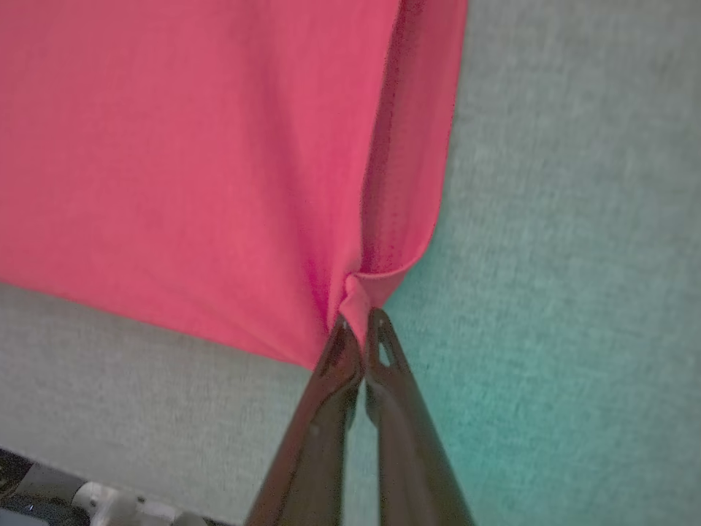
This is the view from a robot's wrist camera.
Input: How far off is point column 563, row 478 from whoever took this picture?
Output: 10.4 cm.
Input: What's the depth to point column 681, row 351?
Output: 9.4 cm.
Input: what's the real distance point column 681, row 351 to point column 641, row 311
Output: 1.6 cm.
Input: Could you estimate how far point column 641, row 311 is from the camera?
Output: 9.5 cm.
